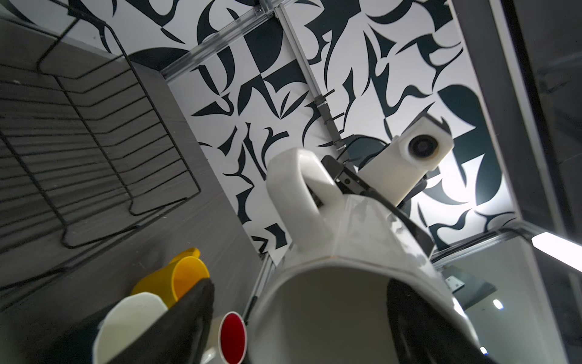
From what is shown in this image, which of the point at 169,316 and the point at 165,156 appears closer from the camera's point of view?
the point at 169,316

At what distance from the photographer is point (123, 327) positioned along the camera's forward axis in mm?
268

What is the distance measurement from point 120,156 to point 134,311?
297 millimetres

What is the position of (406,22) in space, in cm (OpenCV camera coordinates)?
(35.1, -46.0, 65.8)

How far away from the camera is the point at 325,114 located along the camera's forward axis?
0.704m

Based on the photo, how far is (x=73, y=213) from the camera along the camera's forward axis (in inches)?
12.17

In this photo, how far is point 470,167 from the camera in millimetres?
721

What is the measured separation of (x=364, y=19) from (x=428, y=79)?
0.283m

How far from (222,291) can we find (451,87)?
92.0 centimetres

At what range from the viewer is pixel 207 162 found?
2.360ft

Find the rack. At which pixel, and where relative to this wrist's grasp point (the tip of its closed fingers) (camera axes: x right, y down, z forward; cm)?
[94,142], offset (-38.3, -10.7, 28.6)

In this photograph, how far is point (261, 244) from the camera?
0.845 m

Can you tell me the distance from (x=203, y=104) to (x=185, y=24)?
0.235 m

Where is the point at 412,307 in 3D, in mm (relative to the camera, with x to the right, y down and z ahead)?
(39, 42, 69)

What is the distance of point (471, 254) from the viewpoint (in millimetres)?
747

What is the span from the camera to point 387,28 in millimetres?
666

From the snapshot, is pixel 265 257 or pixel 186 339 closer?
pixel 186 339

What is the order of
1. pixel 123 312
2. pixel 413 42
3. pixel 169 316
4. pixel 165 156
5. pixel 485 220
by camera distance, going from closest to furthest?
pixel 169 316 → pixel 123 312 → pixel 165 156 → pixel 413 42 → pixel 485 220
